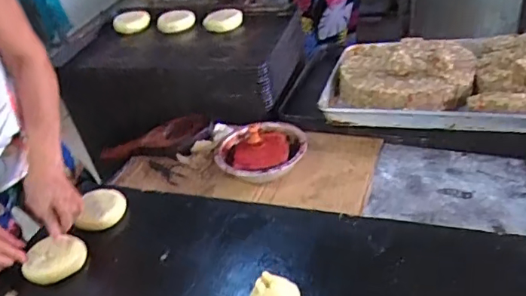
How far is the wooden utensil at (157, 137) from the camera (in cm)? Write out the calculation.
Edge pixels: (104, 159), (205, 116)
Real size ≈ 24.9 cm
Size in pixels = sqrt((205 - 104)^2 + (159 - 116)^2) = 110 px
Focal length ≈ 520 px
Depth = focal length * real size / size in pixels = 520 * 24.9 / 110 = 117.7 cm
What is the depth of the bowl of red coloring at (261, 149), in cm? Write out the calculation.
Edge pixels: (214, 161), (307, 143)
Real size ≈ 19.5 cm
Size in pixels = sqrt((307 - 214)^2 + (161 - 143)^2) = 95 px
Depth = focal length * real size / size in pixels = 520 * 19.5 / 95 = 106.7 cm
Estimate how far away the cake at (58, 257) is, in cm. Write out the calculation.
Edge pixels: (22, 274), (85, 243)
Real size ≈ 12.3 cm
Size in pixels = sqrt((85 - 22)^2 + (274 - 243)^2) = 70 px
Depth = focal length * real size / size in pixels = 520 * 12.3 / 70 = 91.4 cm
